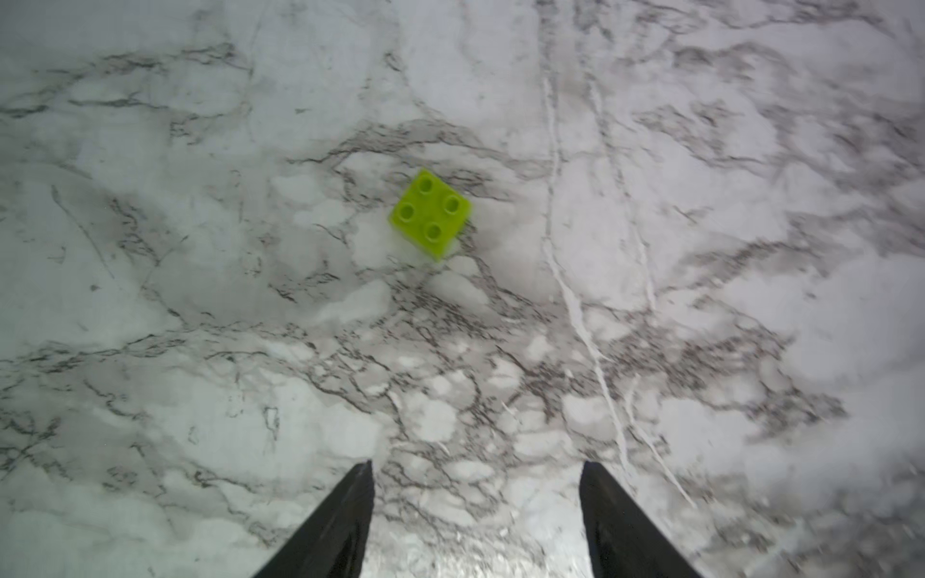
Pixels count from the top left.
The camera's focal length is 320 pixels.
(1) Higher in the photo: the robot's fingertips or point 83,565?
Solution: The robot's fingertips
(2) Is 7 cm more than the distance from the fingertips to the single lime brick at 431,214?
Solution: No
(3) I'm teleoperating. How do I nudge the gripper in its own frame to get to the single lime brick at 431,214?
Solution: Left: 2.0 cm / up: 4.9 cm / forward: 9.9 cm
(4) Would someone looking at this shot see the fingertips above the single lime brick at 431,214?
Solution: No
